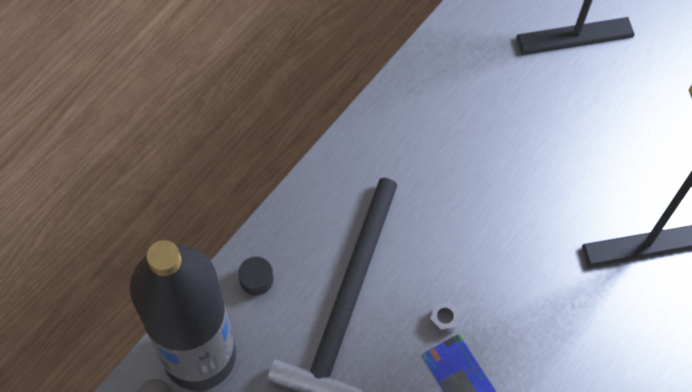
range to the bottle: 3.5 feet
